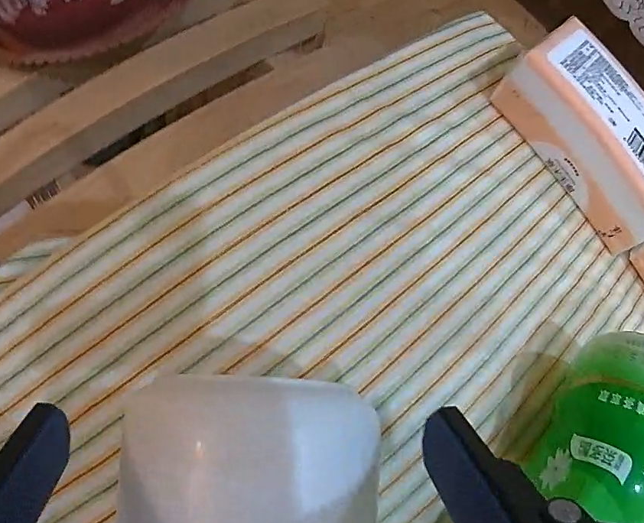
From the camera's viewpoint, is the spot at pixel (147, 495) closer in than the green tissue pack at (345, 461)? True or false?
There isn't a green tissue pack in this view.
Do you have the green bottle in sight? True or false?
true
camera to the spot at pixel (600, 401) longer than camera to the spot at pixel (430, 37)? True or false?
false
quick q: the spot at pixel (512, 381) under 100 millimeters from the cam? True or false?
false
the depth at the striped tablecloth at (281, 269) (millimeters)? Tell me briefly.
Roughly 183 millimeters.
